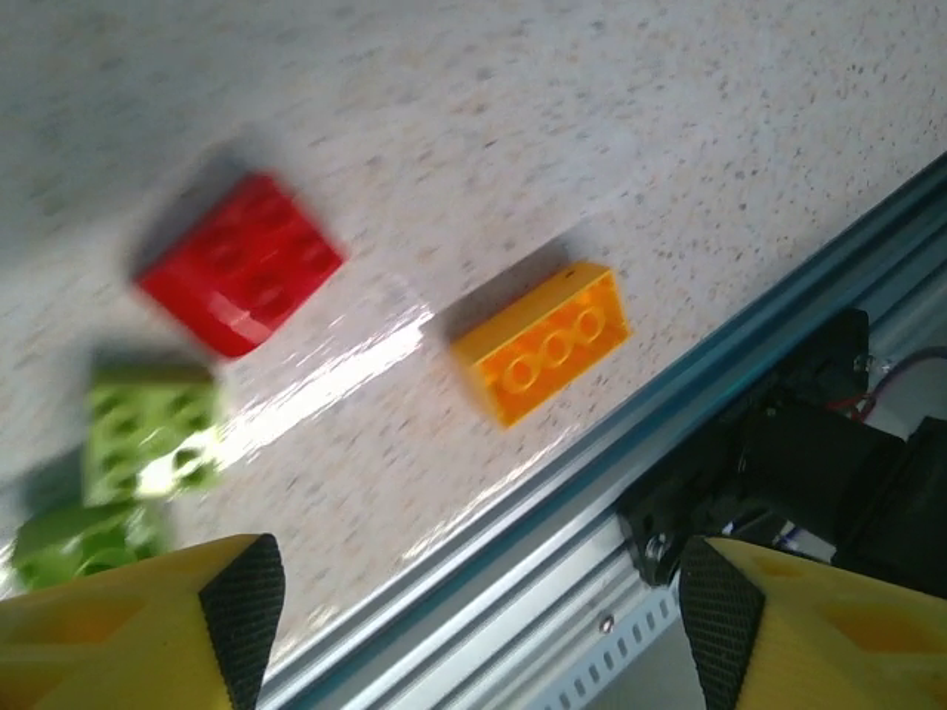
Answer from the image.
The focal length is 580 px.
will need to grip the orange-yellow lego located at (518, 358), how wide is it
Measure in inches. Answer in a sentence. The real width of the orange-yellow lego located at (518, 358) is roughly 1.4 in.
Along its longest axis, how long is the orange-yellow lego located at (518, 358), in inches? Answer in a sentence. Tip to tip, the orange-yellow lego located at (518, 358) measures about 2.5 in.
